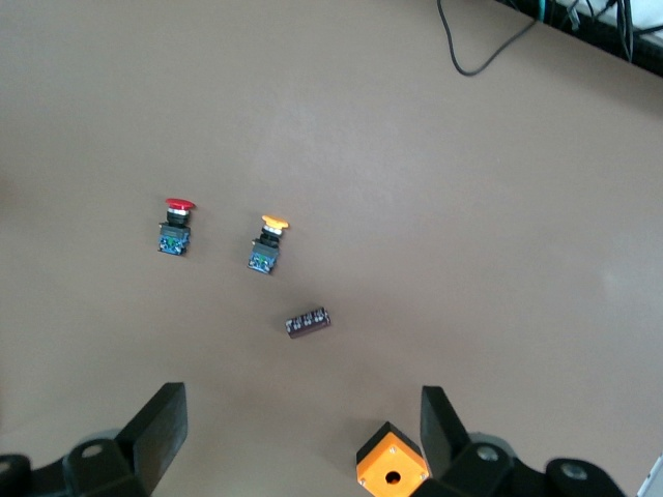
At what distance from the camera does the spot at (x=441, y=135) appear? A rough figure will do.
58 centimeters, roughly.

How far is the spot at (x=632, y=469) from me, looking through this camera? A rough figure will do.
About 62 centimeters from the camera.

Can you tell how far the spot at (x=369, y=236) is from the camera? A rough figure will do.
That's 59 centimeters.

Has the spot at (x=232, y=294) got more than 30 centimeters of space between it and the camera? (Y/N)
Y.

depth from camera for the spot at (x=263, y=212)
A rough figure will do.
Close to 59 centimeters.

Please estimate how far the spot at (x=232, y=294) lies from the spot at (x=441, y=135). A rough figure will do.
Roughly 39 centimeters.

